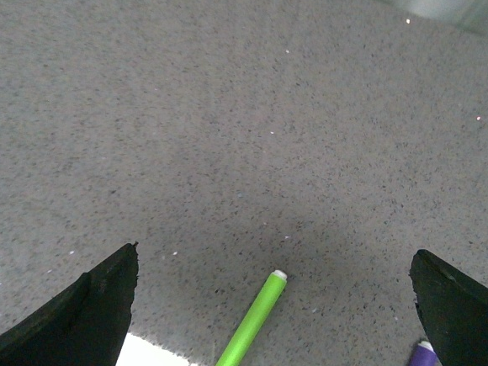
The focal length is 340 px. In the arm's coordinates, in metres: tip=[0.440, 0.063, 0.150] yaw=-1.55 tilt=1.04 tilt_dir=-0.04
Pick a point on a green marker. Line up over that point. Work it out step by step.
Green marker: pixel (253, 320)
Going straight down, the gripper lands at: (220, 329)
Error right in the picture ≈ 0.026 m
Error up in the picture ≈ 0.005 m
Picture right, in the arm's axes = (cos(yaw), sin(yaw)) = (cos(-1.55), sin(-1.55)) = (0.021, -1.000)
Picture up, in the arm's axes = (-sin(yaw), cos(yaw)) = (1.000, 0.021)
Move = error right * picture right + error up * picture up = 0.026 * (0.021, -1.000) + 0.005 * (1.000, 0.021) = (0.006, -0.026) m
New position = tip + move = (0.440, 0.063) + (0.006, -0.026) = (0.446, 0.037) m
Length of the move = sqrt(0.006^2 + (-0.026)^2) = 0.027 m
Lined up before moving (within 0.02 m)? 0.027 >= 0.02, so no
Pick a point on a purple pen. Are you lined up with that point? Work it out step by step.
Purple pen: pixel (423, 358)
Going straight down, the gripper lands at: (220, 329)
Error right in the picture ≈ 0.171 m
Error up in the picture ≈ -0.021 m
Picture right, in the arm's axes = (cos(yaw), sin(yaw)) = (cos(-1.55), sin(-1.55)) = (0.021, -1.000)
Picture up, in the arm's axes = (-sin(yaw), cos(yaw)) = (1.000, 0.021)
Move = error right * picture right + error up * picture up = 0.171 * (0.021, -1.000) + (-0.021) * (1.000, 0.021) = (-0.017, -0.171) m
New position = tip + move = (0.440, 0.063) + (-0.017, -0.171) = (0.423, -0.108) m
Length of the move = sqrt((-0.017)^2 + (-0.171)^2) = 0.172 m
Lined up (within 0.02 m)? 0.172 >= 0.02, so no
